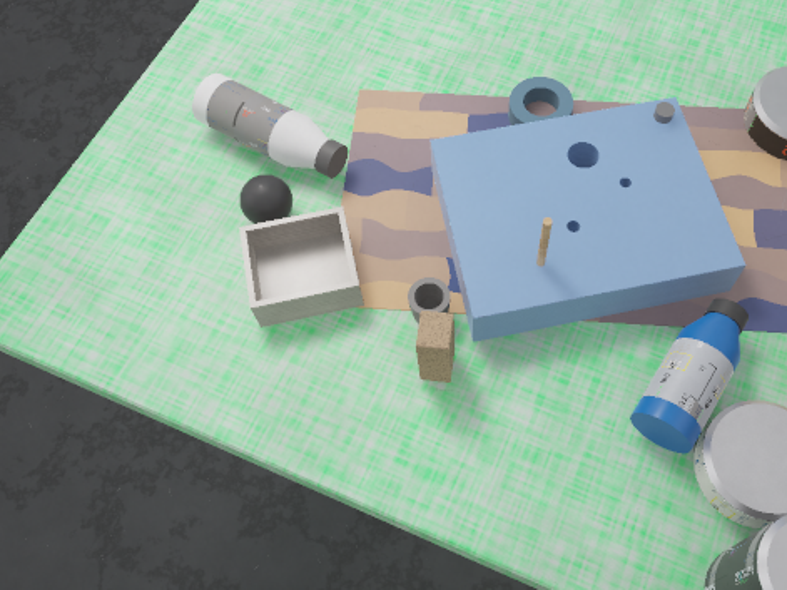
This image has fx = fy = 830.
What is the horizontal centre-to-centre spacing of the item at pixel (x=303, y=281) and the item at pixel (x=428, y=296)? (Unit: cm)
10.6 centimeters.

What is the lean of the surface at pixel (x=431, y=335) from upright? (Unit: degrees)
90°.

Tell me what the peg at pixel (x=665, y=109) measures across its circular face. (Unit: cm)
1.6 centimeters.

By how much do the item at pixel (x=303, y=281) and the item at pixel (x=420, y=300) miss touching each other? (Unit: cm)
3.7 centimeters.

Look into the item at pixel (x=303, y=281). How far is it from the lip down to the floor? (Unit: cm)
3.1 centimeters.

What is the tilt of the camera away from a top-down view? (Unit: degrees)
27°.

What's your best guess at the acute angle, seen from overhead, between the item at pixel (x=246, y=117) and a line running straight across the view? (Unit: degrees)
32°.

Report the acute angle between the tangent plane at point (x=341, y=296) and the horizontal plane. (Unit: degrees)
88°.

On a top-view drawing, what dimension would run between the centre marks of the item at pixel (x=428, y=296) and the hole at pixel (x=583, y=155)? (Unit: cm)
17.2 centimeters.

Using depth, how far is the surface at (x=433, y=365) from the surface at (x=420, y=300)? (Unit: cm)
6.9 centimeters.

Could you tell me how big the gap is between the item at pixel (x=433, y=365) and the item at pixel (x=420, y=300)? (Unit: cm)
1.3 centimeters.

